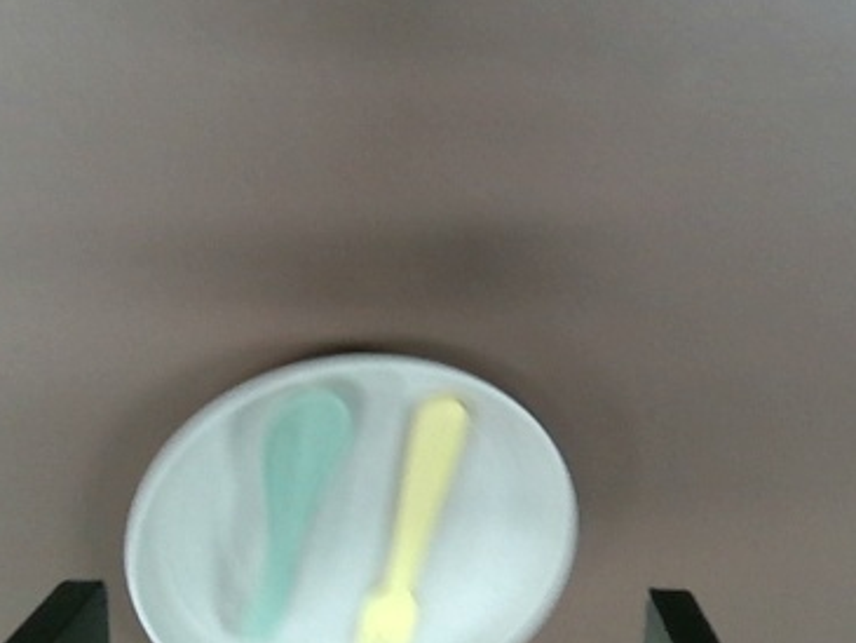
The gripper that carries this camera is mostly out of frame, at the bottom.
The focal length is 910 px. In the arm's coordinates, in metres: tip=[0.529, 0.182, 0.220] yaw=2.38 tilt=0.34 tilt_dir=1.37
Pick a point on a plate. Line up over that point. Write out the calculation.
Plate: at (510, 496)
Spot straight below the gripper: (305, 250)
Gap right in the picture: about 0.087 m
Gap up in the picture: about -0.129 m
Picture right, in the arm's axes = (cos(yaw), sin(yaw)) = (cos(2.38), sin(2.38)) = (-0.724, 0.690)
Picture up, in the arm's axes = (-sin(yaw), cos(yaw)) = (-0.690, -0.724)
Move = gap right * picture right + gap up * picture up = 0.087 * (-0.724, 0.690) + (-0.129) * (-0.690, -0.724) = (0.026, 0.153) m
Goal = tip + move = (0.529, 0.182) + (0.026, 0.153) = (0.555, 0.335) m
Distance to move = sqrt(0.026^2 + 0.153^2) = 0.155 m
Lined up before moving (within 0.02 m)? 0.155 >= 0.02, so no
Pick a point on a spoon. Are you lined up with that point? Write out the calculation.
Spoon: at (289, 510)
Spot straight below the gripper: (305, 250)
Gap right in the picture: about -0.016 m
Gap up in the picture: about -0.119 m
Picture right, in the arm's axes = (cos(yaw), sin(yaw)) = (cos(2.38), sin(2.38)) = (-0.724, 0.690)
Picture up, in the arm's axes = (-sin(yaw), cos(yaw)) = (-0.690, -0.724)
Move = gap right * picture right + gap up * picture up = -0.016 * (-0.724, 0.690) + (-0.119) * (-0.690, -0.724) = (0.094, 0.075) m
Goal = tip + move = (0.529, 0.182) + (0.094, 0.075) = (0.623, 0.257) m
Distance to move = sqrt(0.094^2 + 0.075^2) = 0.120 m
Lined up (within 0.02 m)? 0.120 >= 0.02, so no
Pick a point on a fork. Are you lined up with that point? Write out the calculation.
Fork: at (411, 531)
Spot straight below the gripper: (305, 250)
Gap right in the picture: about 0.038 m
Gap up in the picture: about -0.140 m
Picture right, in the arm's axes = (cos(yaw), sin(yaw)) = (cos(2.38), sin(2.38)) = (-0.724, 0.690)
Picture up, in the arm's axes = (-sin(yaw), cos(yaw)) = (-0.690, -0.724)
Move = gap right * picture right + gap up * picture up = 0.038 * (-0.724, 0.690) + (-0.140) * (-0.690, -0.724) = (0.069, 0.128) m
Goal = tip + move = (0.529, 0.182) + (0.069, 0.128) = (0.598, 0.310) m
Distance to move = sqrt(0.069^2 + 0.128^2) = 0.145 m
Lined up (within 0.02 m)? 0.145 >= 0.02, so no
